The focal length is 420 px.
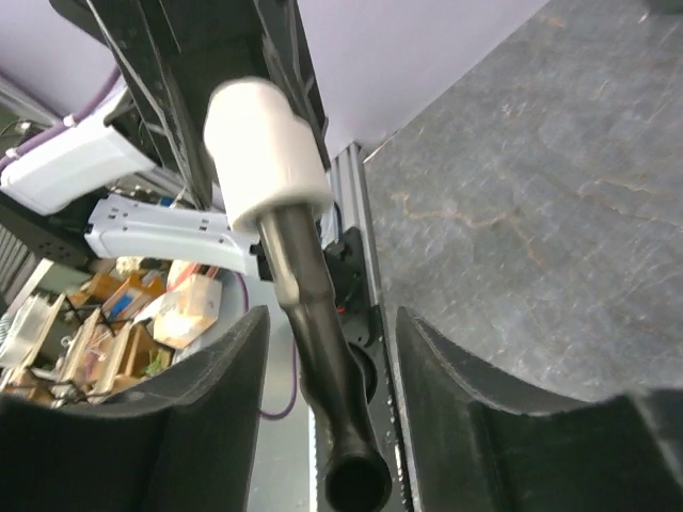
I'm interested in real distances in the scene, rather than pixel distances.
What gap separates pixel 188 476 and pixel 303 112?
5.43 inches

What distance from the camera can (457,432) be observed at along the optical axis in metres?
0.07

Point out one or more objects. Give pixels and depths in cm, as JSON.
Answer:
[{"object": "dark grey tap", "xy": [320, 340], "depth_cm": 12.2}, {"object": "white fitting", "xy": [261, 150], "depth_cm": 14.0}]

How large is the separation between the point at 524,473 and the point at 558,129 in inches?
17.98

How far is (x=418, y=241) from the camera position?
0.51 meters

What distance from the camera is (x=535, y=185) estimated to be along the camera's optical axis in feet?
1.38

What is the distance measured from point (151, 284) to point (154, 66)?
3206mm

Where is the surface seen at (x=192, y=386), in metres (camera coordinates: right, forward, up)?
(-0.028, 0.079, -0.025)

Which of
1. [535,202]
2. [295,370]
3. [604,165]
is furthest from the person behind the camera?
[295,370]

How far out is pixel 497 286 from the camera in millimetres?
401

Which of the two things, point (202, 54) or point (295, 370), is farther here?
point (295, 370)

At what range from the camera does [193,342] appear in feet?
2.89

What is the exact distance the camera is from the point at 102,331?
9.476 feet

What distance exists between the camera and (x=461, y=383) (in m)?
0.08

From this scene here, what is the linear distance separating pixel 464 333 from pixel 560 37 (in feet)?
1.22

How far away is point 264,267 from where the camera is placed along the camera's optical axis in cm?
47.5

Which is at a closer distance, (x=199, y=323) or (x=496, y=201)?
(x=496, y=201)

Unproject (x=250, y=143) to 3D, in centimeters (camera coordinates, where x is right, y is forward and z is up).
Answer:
(-3.0, 14.2, 3.9)
